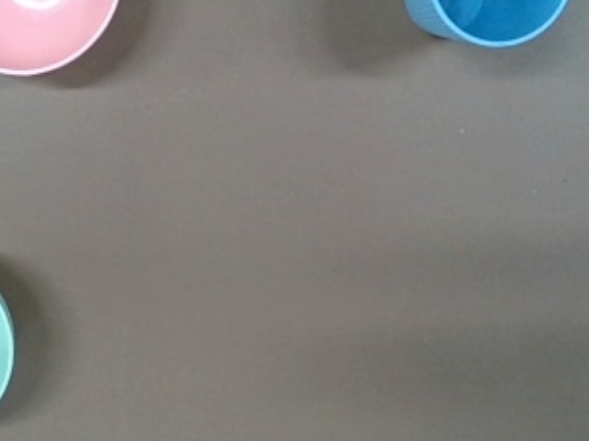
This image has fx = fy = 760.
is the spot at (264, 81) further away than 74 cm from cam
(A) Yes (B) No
(B)
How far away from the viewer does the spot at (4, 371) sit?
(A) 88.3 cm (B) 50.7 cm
(B)
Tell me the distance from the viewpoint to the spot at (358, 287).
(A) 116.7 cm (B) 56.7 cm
(B)
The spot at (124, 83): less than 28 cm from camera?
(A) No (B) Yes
(A)
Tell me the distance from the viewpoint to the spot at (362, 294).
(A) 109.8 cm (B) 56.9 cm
(B)
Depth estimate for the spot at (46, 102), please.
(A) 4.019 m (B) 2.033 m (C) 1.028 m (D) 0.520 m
(D)
